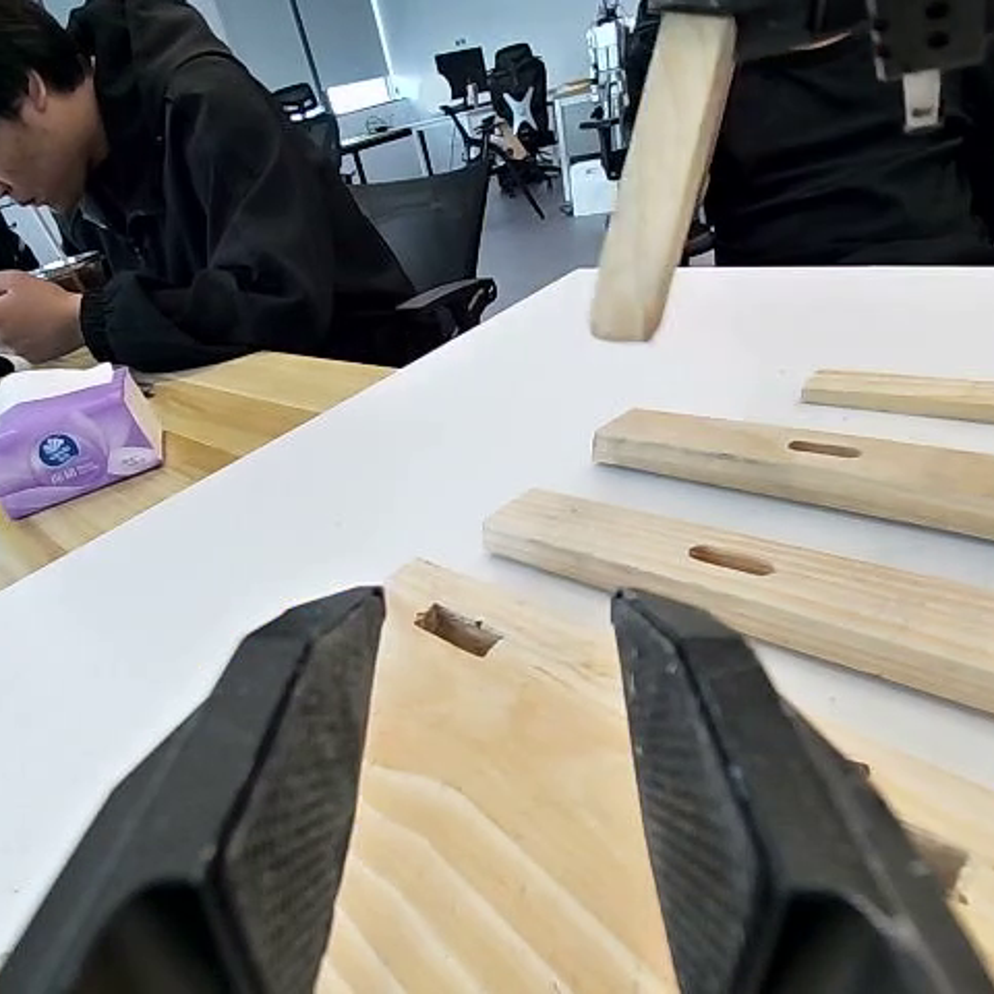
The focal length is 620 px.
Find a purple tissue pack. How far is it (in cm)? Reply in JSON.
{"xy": [63, 446], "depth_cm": 48.3}
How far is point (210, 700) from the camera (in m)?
0.066
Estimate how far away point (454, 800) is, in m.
0.179
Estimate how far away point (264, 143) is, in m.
0.748
